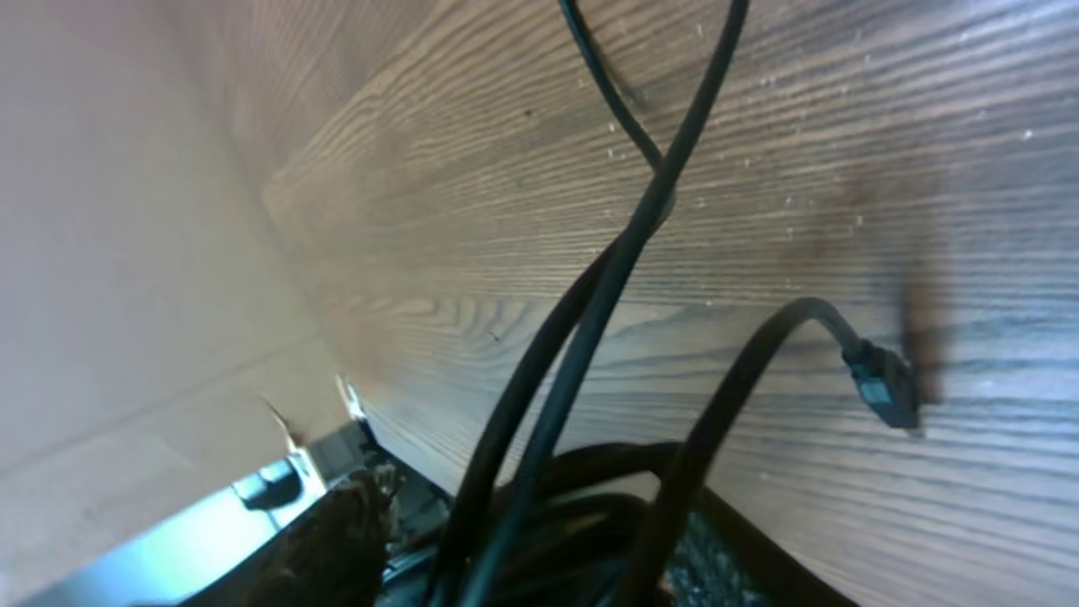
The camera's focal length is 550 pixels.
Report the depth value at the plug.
Roughly 16.4 centimeters
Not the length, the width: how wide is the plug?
Roughly 1.7 centimeters
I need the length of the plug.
Roughly 2.7 centimeters
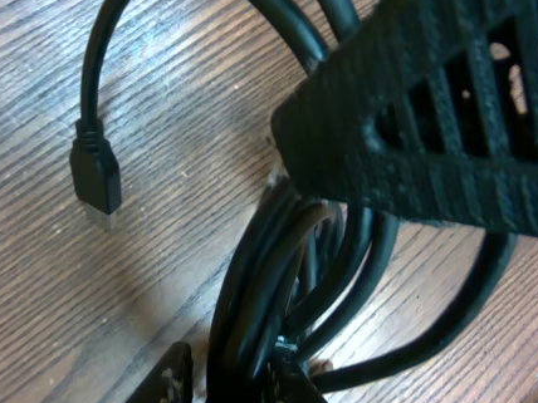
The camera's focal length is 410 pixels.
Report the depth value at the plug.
Roughly 15.0 centimeters
